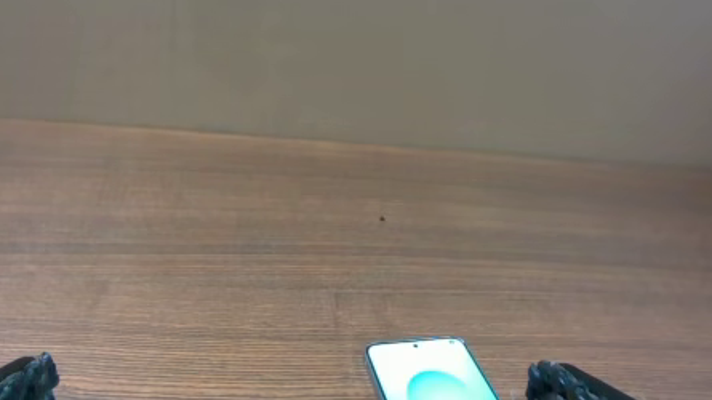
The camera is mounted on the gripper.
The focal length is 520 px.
Need depth of point (496,79) from the camera.
(a) 63.2 cm
(b) 39.5 cm
a
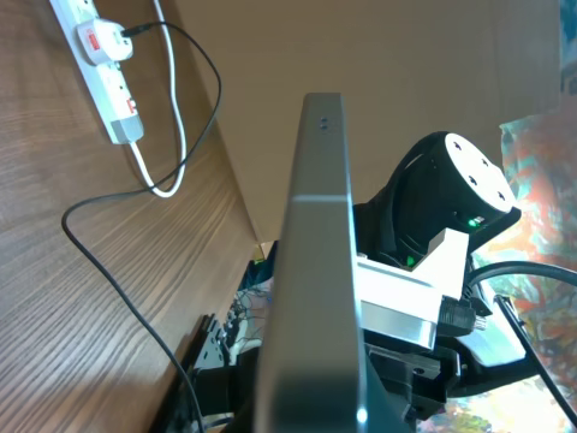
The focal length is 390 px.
Need depth of point (113,403) from the camera.
(a) 44.9 cm
(b) 9.8 cm
(c) 4.6 cm
(d) 21.0 cm
a
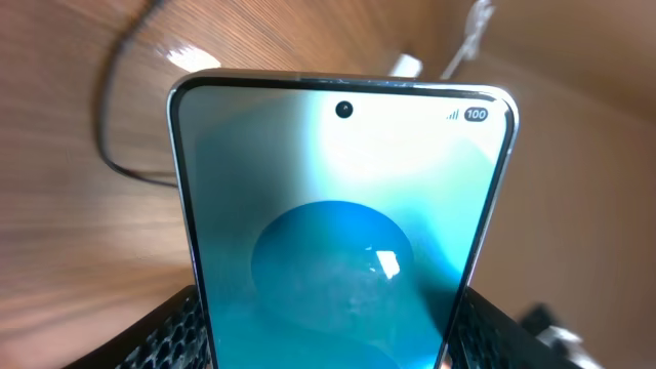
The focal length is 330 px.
Need depth of point (315,313) from the camera.
(a) 3.6 cm
(b) 2.3 cm
(c) 8.7 cm
(d) 5.6 cm
c
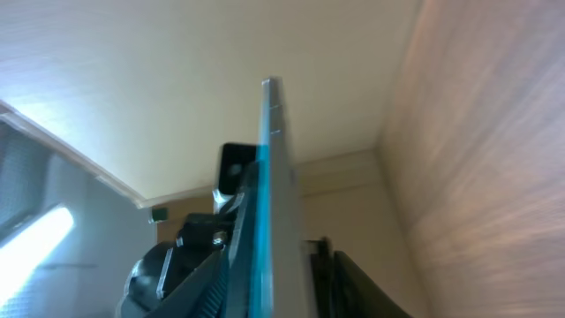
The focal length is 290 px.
Need depth of point (316,170) from the camera.
(a) 91.2 cm
(b) 163.0 cm
a
